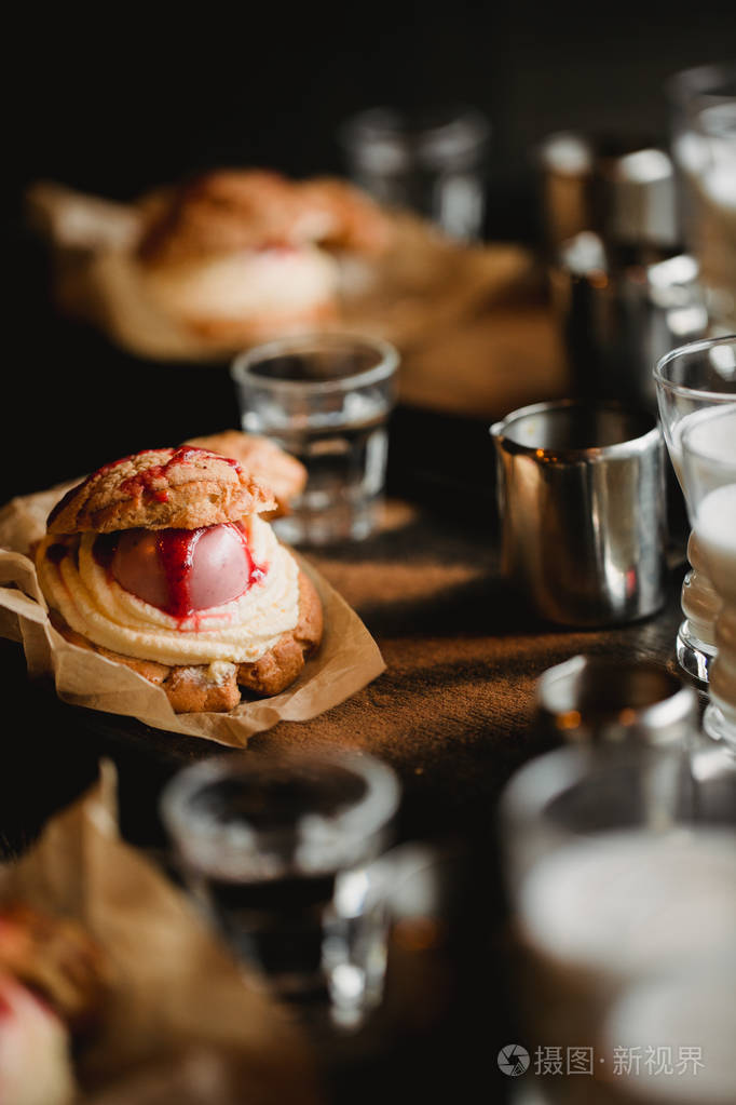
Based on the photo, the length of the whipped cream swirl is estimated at 7.3 cm.
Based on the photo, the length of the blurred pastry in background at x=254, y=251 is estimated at 11.2 cm.
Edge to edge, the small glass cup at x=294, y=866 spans 5.0 cm.
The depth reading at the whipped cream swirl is 57.3 cm.
